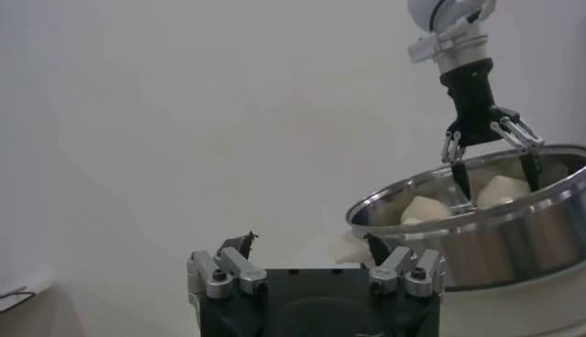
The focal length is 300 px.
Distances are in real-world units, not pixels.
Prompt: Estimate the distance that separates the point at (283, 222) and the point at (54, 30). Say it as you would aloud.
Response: twenty-five inches

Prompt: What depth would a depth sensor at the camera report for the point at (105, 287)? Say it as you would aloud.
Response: twenty-six inches

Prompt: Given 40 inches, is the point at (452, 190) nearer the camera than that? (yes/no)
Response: yes

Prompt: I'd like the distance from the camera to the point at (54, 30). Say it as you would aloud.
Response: twenty-five inches

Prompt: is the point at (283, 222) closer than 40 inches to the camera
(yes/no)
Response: yes

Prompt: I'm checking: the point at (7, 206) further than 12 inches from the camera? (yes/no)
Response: yes

